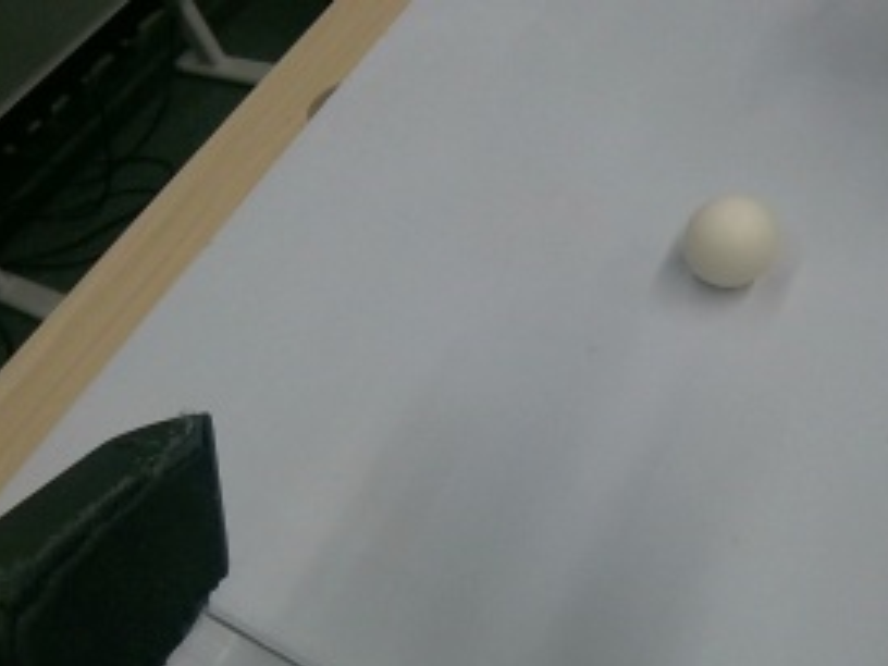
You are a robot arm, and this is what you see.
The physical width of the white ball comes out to 4.0 cm.
